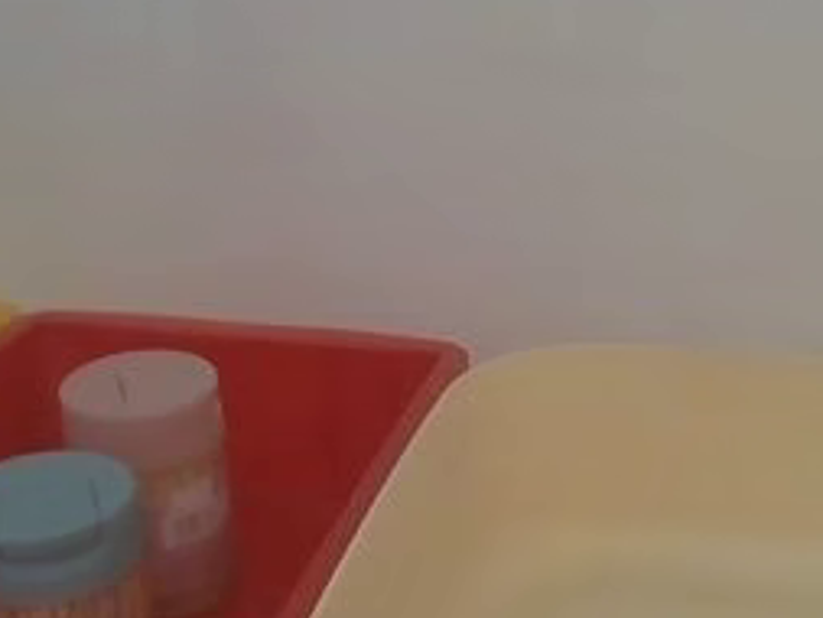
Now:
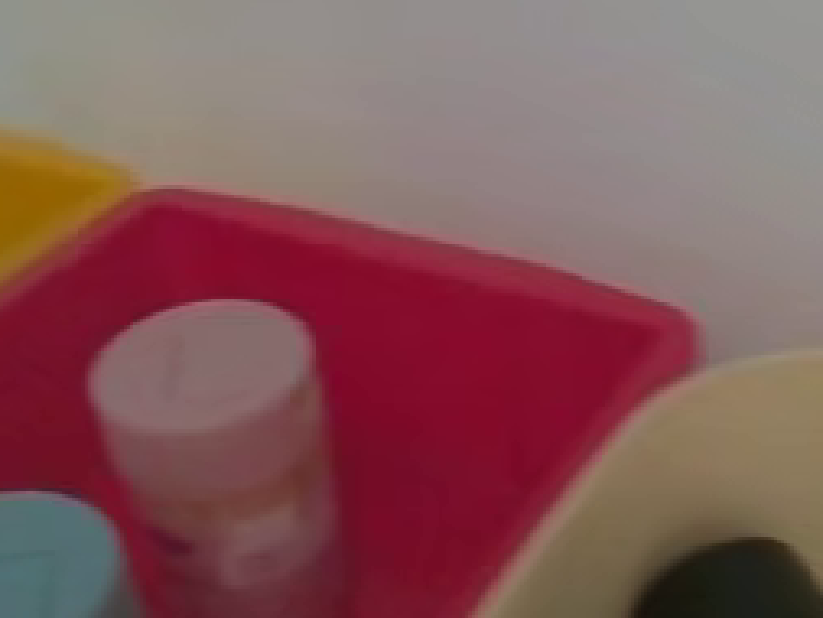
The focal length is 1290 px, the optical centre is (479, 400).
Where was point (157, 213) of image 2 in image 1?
[42, 326]
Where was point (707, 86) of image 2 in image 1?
[436, 215]
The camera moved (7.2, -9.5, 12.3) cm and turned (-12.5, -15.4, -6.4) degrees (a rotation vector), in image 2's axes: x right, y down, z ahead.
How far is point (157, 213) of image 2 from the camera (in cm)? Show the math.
In image 1: (42, 326)
Lens distortion: small
Corrected for the turn = (42, 326) rotated by (12.5, 15.4, 6.4) degrees = (422, 17)
Shift in x = 422 - 157 = 265 px
Pixels from centre = 422 - 479 = -57 px
Depth = (focal length · move right - pixels from centre · move ahead) / shift = (1290 · 7.2 - (-57) · 12.3) / 265 = (9288 - (-701.1)) / 265 = 9989.1 / 265 = 37.7 cm
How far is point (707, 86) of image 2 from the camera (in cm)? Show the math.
In image 1: (436, 215)
Lens distortion: small
Corrected for the turn = (436, 215) rotated by (12.5, 15.4, 6.4) degrees = (837, -82)
Shift in y = -82 - 86 = -168 px
Pixels from centre = -82 - 400 = -482 px
Depth = (focal length · move down - pixels from centre · move ahead) / shift = (1290 · (-9.5) - (-482) · 12.3) / (-168) = (-12255 - (-5928.6)) / (-168) = -6326.4 / (-168) = 37.7 cm
